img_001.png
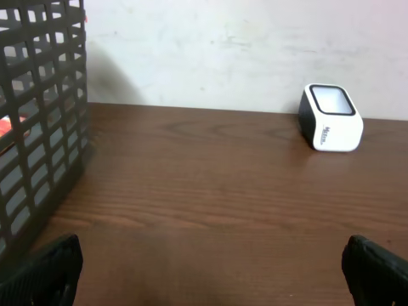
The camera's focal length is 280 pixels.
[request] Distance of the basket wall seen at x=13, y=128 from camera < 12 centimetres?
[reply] No
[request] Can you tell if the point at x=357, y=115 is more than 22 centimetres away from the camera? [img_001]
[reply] Yes
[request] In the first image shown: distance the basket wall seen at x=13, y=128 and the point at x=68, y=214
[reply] 13.0 centimetres
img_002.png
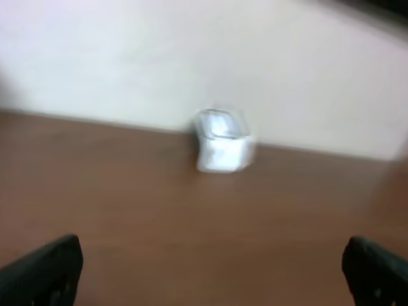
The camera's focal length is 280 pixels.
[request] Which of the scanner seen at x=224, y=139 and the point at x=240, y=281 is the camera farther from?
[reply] The scanner seen at x=224, y=139
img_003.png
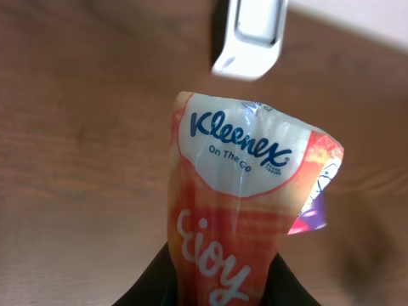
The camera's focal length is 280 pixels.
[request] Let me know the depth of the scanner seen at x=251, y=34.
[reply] 37.3 centimetres
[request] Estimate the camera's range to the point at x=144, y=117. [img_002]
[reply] 59.4 centimetres
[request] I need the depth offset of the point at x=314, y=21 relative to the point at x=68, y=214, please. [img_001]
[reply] 19.2 centimetres
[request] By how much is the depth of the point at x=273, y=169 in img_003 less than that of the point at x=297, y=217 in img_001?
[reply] 27.0 centimetres
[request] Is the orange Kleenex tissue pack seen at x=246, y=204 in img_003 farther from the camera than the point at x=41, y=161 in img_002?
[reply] No
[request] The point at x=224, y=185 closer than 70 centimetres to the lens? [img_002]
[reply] Yes
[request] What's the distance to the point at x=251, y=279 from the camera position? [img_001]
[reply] 26.5 centimetres
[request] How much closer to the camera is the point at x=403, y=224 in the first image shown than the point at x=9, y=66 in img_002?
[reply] 12.7 centimetres
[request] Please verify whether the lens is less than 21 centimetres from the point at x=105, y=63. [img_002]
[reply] No
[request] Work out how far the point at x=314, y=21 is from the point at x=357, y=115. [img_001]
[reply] 19.6 centimetres
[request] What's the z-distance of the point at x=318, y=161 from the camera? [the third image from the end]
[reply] 45.7 centimetres
